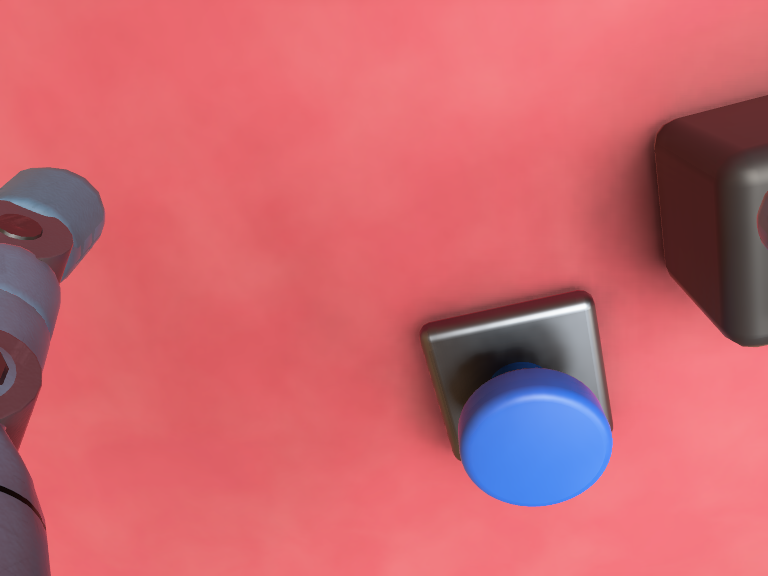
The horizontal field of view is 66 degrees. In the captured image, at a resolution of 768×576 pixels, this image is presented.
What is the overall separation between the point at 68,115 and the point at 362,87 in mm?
106

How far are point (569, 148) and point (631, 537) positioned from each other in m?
0.19

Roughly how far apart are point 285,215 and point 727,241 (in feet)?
0.48

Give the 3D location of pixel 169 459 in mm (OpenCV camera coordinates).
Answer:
(-101, 80, 280)

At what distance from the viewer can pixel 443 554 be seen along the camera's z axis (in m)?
0.30

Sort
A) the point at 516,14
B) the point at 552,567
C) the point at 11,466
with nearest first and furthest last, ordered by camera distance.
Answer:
the point at 11,466 < the point at 516,14 < the point at 552,567

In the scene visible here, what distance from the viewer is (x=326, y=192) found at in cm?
21.9

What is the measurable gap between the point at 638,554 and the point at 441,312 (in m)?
0.16

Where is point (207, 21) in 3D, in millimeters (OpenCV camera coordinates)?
(-58, -88, 197)

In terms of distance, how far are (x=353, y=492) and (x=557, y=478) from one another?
0.362 feet

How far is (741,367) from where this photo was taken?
241mm

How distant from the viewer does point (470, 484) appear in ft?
0.90

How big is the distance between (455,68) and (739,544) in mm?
255

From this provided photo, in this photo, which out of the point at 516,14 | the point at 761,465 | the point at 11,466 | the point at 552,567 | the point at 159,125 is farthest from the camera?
the point at 552,567

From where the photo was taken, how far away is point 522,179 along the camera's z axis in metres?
0.21

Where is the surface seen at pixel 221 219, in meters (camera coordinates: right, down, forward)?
(-0.062, -0.026, 0.227)

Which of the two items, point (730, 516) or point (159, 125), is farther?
point (730, 516)

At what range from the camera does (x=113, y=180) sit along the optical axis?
0.730 feet

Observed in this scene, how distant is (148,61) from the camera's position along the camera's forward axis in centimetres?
20.3

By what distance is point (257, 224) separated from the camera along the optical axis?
0.23 meters

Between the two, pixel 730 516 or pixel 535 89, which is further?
pixel 730 516

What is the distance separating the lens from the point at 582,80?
0.648 feet
